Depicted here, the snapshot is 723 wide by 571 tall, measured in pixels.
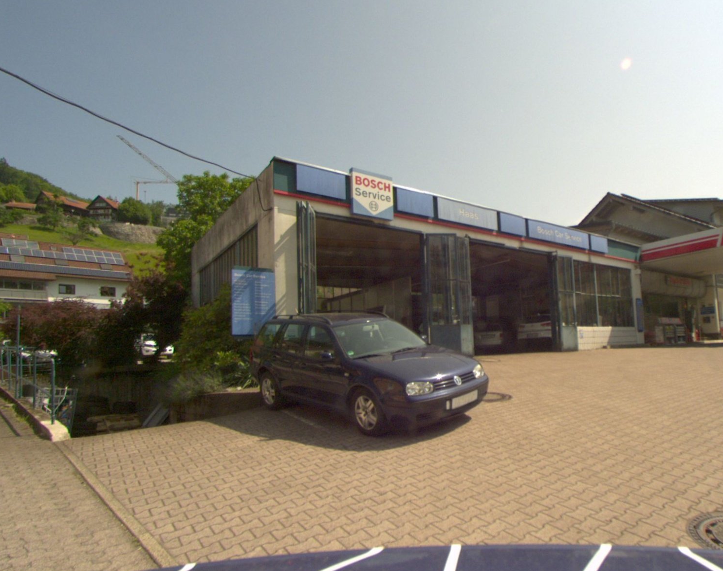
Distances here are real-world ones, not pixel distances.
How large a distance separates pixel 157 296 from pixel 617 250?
718 inches

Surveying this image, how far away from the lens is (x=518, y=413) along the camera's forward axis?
20.4 ft

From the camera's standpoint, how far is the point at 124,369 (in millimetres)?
18263

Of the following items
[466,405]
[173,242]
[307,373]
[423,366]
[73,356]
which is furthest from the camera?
[173,242]

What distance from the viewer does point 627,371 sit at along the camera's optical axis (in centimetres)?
991

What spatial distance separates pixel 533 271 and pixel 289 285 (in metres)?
13.5

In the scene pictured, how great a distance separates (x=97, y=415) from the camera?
1637 centimetres

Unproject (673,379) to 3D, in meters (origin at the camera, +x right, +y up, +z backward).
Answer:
(6.90, -2.06, -8.51)

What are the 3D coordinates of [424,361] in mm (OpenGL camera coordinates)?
(897, -1045, -5999)

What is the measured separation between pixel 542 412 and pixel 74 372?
16.6 m

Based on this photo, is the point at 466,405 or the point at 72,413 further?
the point at 72,413

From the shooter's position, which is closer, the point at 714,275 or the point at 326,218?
the point at 326,218

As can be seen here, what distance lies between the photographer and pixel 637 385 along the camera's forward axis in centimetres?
801

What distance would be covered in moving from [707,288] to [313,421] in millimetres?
26021

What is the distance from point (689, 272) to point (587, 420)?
2108 cm

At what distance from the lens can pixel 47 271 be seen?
6129cm

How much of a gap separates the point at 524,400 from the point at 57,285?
66.5 m

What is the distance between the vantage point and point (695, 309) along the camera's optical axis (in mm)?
22912

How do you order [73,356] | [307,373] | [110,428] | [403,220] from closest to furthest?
1. [307,373]
2. [403,220]
3. [110,428]
4. [73,356]

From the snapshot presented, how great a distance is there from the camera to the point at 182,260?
4705 centimetres

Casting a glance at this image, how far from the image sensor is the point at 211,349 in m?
10.6

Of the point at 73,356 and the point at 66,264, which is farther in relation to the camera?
the point at 66,264

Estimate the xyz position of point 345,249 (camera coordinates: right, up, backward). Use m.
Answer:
(-0.38, 1.20, -15.64)
